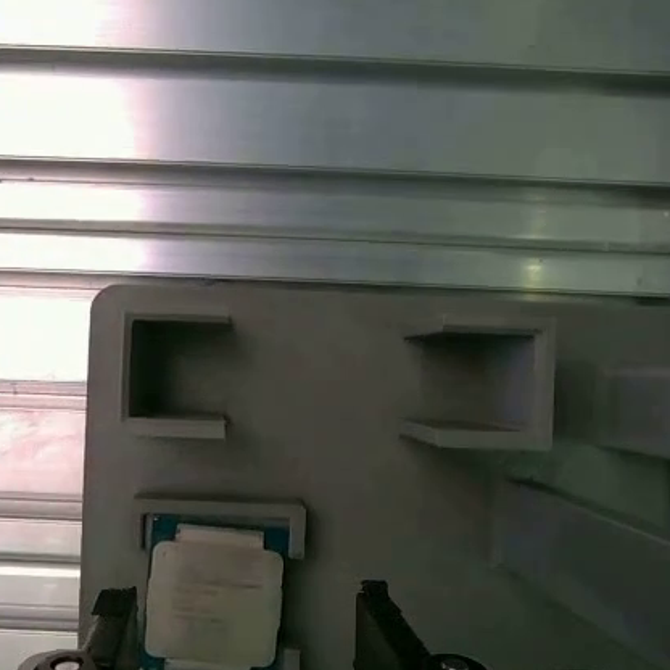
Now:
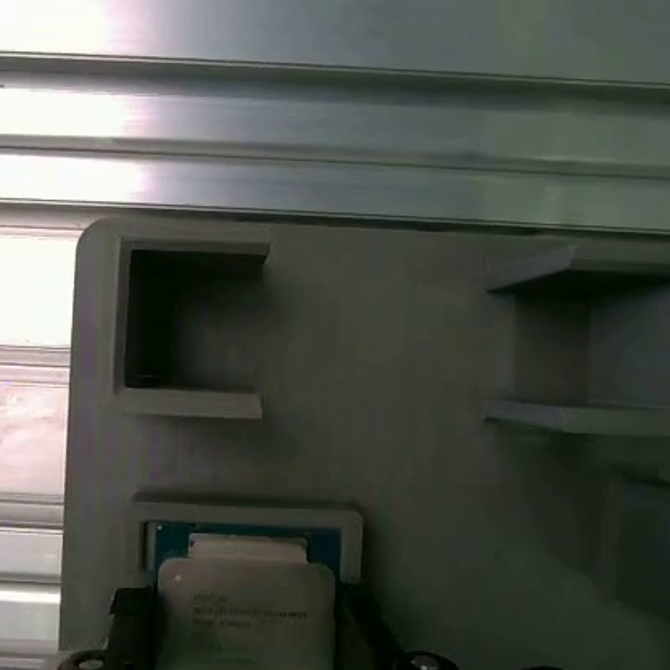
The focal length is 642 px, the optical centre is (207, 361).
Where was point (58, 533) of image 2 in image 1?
[78, 524]
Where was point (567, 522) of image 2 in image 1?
[464, 512]
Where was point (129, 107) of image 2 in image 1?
[133, 197]
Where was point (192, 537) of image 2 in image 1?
[179, 526]
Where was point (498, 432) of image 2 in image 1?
[410, 444]
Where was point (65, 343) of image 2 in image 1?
[83, 380]
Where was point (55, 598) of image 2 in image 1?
[76, 573]
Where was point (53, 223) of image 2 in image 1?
[74, 285]
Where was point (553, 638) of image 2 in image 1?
[454, 600]
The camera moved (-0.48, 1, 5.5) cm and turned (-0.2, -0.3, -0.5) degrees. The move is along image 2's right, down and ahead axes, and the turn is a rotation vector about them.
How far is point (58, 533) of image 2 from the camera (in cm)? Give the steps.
In image 1: (78, 524)
Lens distortion: small
Without the rotation = (78, 524) rotated by (0.2, 0.3, 0.5) degrees = (80, 520)
Disparity in x = 80 − 58 = 22 px
Pixels from centre = 80 − 207 = -127 px
Depth = (focal length × move right − pixels from centre × move ahead) / disparity = (642 × (-0.48) − (-127) × 5.5) / 22 = (-308.16 − (-698.5)) / 22 = 390.34 / 22 = 17.7 cm
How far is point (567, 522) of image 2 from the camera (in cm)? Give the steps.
In image 1: (464, 512)
Lens distortion: small
Without the rotation = (464, 512) rotated by (0.2, 0.3, 0.5) degrees = (466, 512)
Disparity in x = 466 − 567 = -101 px
Pixels from centre = 466 − 207 = 259 px
Depth = (focal length × move right − pixels from centre × move ahead) / disparity = (642 × (-0.48) − 259 × 5.5) / (-101) = (-308.16 − 1424.5) / (-101) = -1732.66 / (-101) = 17.2 cm
